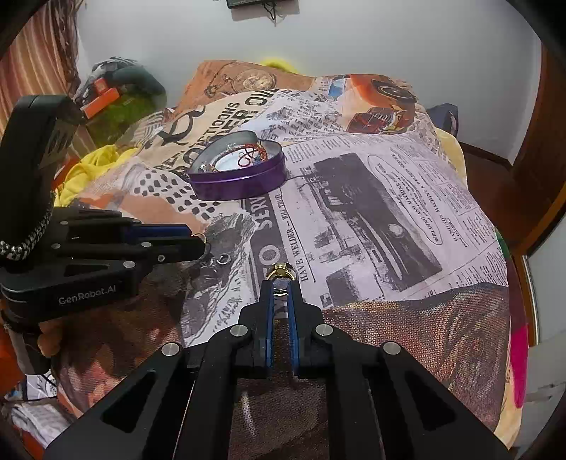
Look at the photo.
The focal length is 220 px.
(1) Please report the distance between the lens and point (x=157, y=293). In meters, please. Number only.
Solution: 0.144
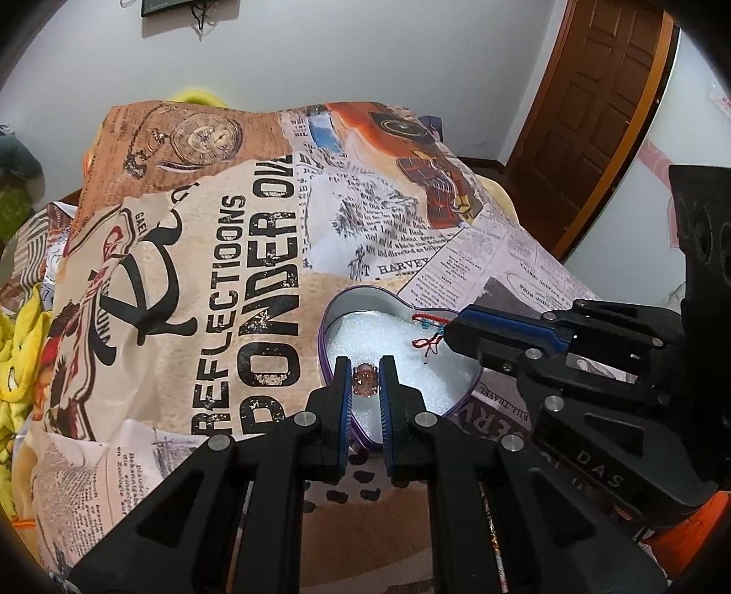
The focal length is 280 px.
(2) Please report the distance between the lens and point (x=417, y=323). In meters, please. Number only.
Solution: 0.178
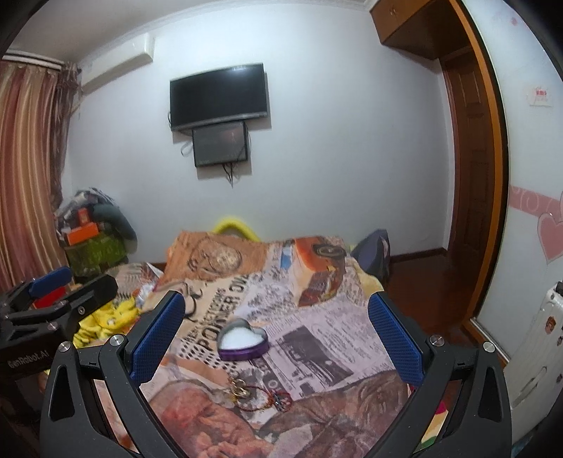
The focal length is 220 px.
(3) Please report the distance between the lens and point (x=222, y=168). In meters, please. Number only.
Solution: 1.523
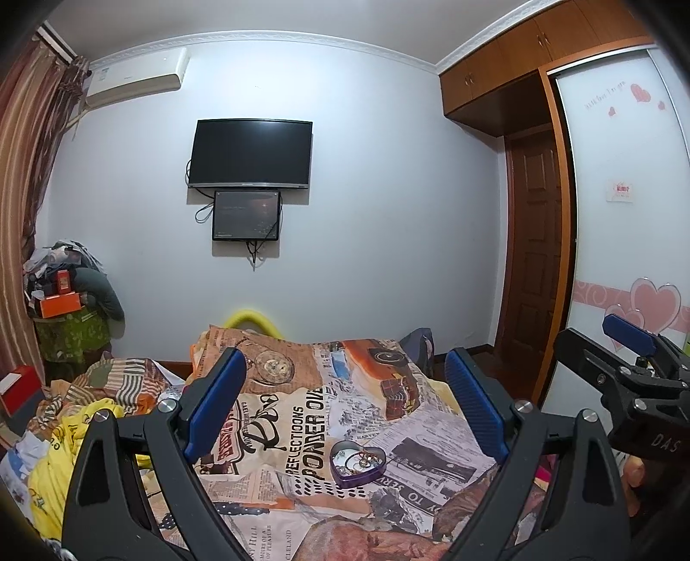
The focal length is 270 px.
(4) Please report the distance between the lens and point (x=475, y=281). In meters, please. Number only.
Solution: 2.041
